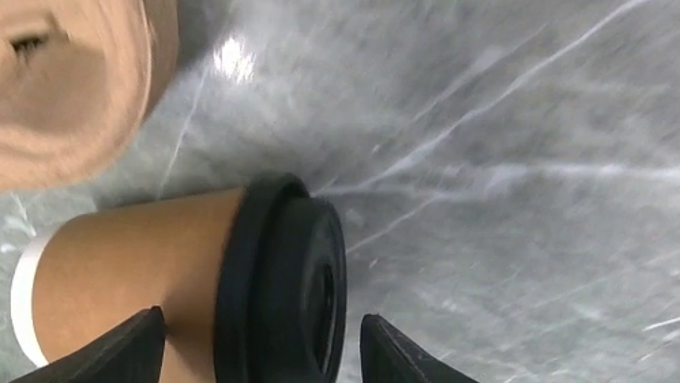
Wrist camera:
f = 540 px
Measured at the fingertips, my distance to the round black plastic lid at column 281, row 295 is 14 mm.
